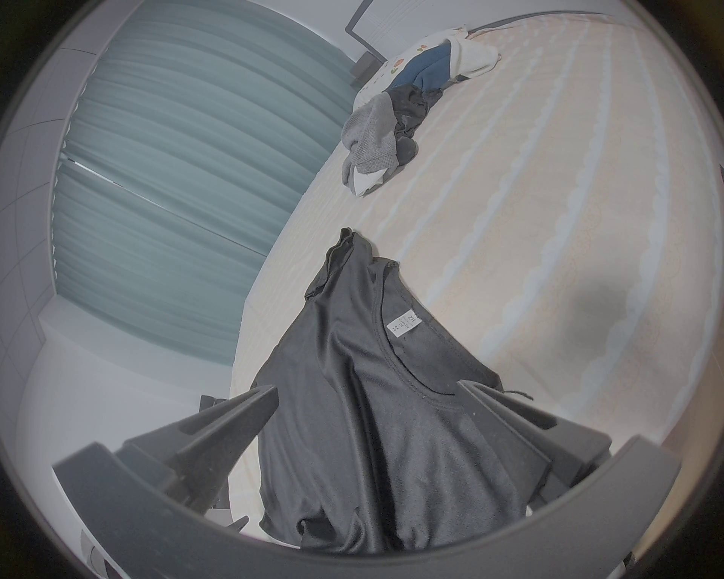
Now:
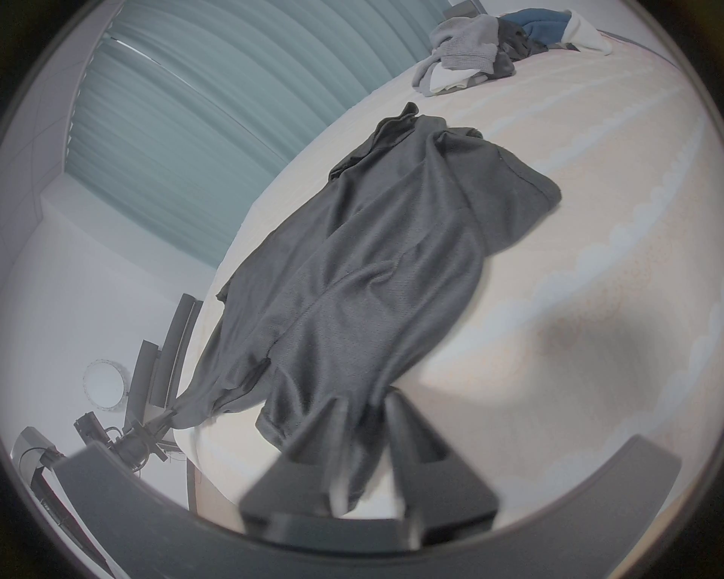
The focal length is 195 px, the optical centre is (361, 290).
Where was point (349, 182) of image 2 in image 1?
[321, 308]
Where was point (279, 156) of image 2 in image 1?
[256, 251]
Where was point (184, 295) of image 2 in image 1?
[203, 397]
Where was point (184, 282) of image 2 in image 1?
[199, 384]
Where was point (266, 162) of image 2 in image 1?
[246, 258]
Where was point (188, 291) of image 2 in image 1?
[205, 392]
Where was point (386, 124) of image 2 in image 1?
[332, 253]
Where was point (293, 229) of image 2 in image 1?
[293, 345]
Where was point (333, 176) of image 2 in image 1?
[308, 298]
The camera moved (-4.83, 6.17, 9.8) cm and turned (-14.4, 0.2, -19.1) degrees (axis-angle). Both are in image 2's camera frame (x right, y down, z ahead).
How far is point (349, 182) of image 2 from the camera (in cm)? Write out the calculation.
In image 1: (321, 308)
Lens distortion: too large to triangulate
Estimated depth ≈ 22.6 cm
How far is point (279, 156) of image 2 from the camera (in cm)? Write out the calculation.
In image 1: (256, 251)
Lens distortion: too large to triangulate
Estimated depth ≈ 125.2 cm
